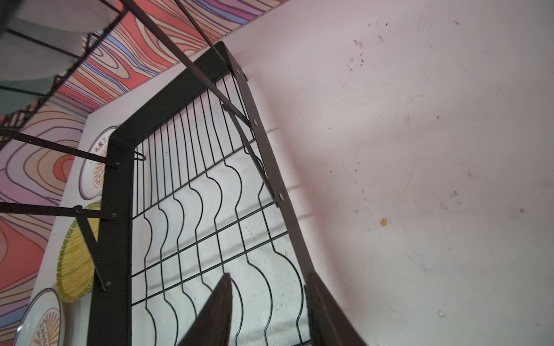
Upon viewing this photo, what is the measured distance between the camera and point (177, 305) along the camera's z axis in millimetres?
262

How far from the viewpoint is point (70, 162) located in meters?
0.635

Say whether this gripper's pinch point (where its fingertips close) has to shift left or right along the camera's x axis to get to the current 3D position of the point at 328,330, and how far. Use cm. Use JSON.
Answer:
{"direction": "right", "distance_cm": 2.2}

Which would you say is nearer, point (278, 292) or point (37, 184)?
point (278, 292)

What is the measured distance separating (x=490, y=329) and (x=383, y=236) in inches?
3.39

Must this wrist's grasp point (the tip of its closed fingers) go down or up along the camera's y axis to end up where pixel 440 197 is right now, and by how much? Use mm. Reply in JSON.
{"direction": "up", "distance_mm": 29}

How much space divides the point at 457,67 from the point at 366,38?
0.109 meters

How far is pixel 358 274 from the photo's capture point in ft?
0.628

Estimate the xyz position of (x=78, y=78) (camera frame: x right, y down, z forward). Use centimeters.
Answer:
(-54.3, -25.8, 56.2)

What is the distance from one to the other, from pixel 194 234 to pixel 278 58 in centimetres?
29.2

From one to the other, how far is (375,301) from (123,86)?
29.78 inches

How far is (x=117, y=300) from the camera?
0.261 metres

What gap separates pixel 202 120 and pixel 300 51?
19.5cm

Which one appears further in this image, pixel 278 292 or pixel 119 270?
pixel 119 270

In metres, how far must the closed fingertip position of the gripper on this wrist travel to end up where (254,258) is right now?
0.148

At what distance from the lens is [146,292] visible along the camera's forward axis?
294 mm

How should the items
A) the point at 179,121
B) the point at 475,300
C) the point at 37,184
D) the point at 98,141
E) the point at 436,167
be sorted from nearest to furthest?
1. the point at 475,300
2. the point at 436,167
3. the point at 179,121
4. the point at 98,141
5. the point at 37,184

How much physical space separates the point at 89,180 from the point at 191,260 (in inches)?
16.74

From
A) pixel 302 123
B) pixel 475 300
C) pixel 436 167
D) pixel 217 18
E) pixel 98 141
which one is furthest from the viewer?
pixel 98 141

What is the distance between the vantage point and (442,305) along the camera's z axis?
160 mm

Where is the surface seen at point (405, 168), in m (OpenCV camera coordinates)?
(0.144, -0.004, 0.199)

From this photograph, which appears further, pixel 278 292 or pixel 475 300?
pixel 278 292

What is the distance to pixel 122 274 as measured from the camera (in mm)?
273

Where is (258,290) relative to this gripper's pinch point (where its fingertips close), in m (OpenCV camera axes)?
(-0.007, 0.076, 0.129)

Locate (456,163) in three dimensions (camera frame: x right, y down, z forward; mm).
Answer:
(179, -8, 181)

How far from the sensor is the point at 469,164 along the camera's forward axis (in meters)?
0.177

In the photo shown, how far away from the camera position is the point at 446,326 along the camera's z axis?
0.511 feet
